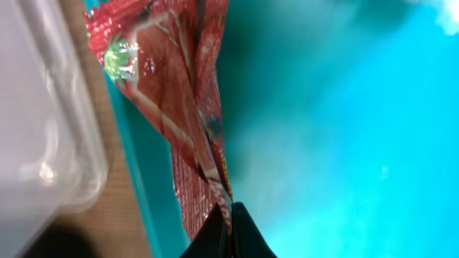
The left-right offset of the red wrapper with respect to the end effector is 2.2 centimetres to the left.
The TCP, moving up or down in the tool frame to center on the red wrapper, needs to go 6.3 centimetres up.
